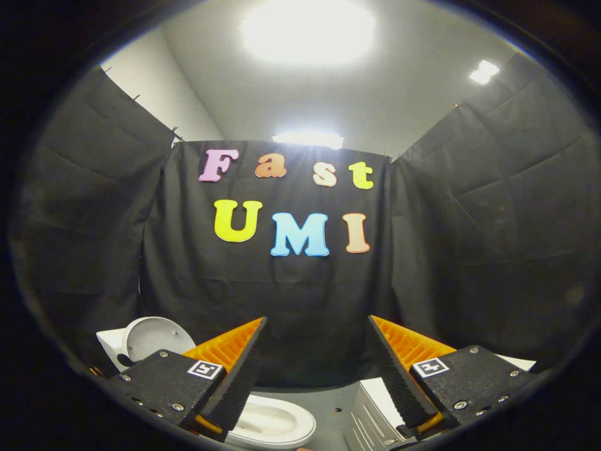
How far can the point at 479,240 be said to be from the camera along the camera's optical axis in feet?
1.955

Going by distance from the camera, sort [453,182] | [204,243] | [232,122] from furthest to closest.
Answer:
[232,122], [204,243], [453,182]

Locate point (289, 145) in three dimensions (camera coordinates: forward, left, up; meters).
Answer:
(1.614, 0.106, 0.779)

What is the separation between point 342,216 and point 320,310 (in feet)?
2.277

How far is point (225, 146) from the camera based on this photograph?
157.3 centimetres

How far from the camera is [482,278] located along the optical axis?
530mm

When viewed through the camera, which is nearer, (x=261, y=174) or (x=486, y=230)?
(x=486, y=230)

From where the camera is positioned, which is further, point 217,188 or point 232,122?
point 232,122

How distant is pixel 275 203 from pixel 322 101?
212.4 centimetres

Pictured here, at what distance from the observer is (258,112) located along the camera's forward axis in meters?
2.681

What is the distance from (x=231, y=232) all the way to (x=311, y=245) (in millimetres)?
510

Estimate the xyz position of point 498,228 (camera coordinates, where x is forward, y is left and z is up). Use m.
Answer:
(0.499, -0.735, 0.000)

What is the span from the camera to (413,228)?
1103 mm

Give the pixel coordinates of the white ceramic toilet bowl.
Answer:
(272, 425)

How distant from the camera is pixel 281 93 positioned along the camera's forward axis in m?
2.253

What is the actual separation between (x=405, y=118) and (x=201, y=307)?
3.420 m

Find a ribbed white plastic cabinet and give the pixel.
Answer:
[369, 416]

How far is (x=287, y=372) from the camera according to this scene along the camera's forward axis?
0.911 metres

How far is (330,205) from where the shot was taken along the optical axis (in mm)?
1365
